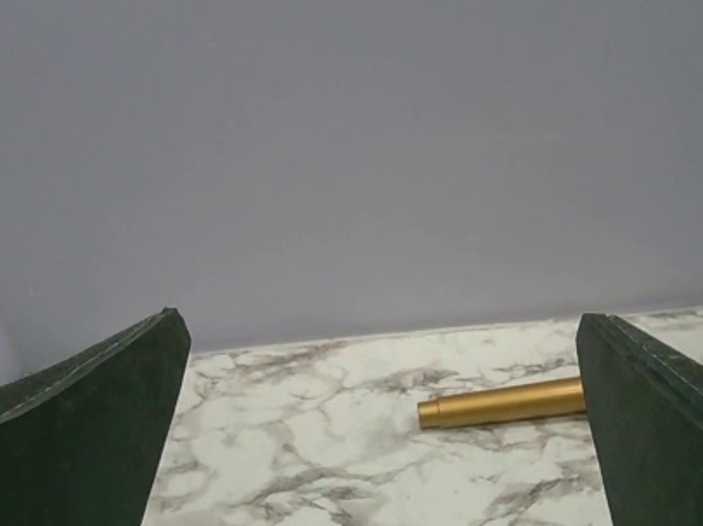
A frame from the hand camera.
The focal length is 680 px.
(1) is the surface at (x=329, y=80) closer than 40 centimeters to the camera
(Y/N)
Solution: N
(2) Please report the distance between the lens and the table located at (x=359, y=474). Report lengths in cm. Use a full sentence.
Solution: The table located at (x=359, y=474) lies at roughly 64.4 centimeters from the camera.
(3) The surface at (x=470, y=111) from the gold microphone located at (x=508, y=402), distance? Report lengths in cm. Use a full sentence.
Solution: The Euclidean distance from the surface at (x=470, y=111) to the gold microphone located at (x=508, y=402) measures 29.7 centimeters.
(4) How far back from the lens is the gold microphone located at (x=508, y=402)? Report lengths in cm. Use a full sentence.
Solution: The gold microphone located at (x=508, y=402) appears at a camera distance of 67.3 centimeters.
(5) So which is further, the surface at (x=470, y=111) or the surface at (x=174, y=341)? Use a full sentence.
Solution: Between the surface at (x=470, y=111) and the surface at (x=174, y=341), the greater distance from the camera belongs to the surface at (x=470, y=111).
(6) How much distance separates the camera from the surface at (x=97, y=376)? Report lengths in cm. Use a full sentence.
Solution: Seen from the camera, the surface at (x=97, y=376) lies at a depth of 11.3 centimeters.
